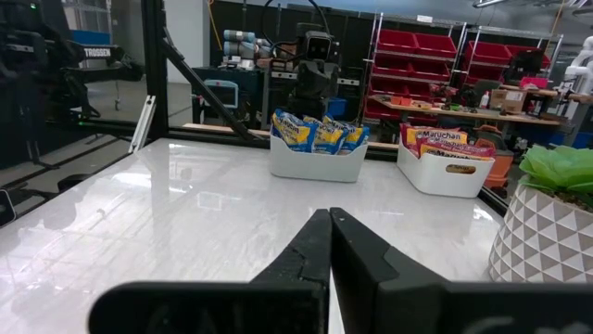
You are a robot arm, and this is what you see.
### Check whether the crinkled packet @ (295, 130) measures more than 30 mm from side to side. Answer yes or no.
yes

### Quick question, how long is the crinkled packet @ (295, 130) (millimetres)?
84 mm

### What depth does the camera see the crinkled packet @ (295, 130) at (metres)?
0.559 m

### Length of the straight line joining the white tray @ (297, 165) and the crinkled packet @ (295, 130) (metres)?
0.070 m

